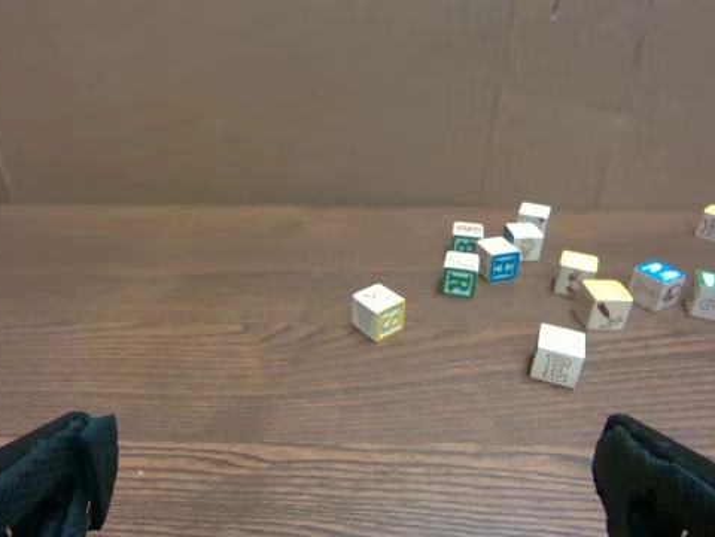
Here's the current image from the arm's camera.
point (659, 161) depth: 60.3cm
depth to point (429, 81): 56.4cm
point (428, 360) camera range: 36.9cm
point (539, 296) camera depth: 44.9cm
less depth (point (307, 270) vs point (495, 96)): Point (307, 270)
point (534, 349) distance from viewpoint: 36.8cm
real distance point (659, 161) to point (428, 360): 44.0cm
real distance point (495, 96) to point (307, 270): 30.5cm
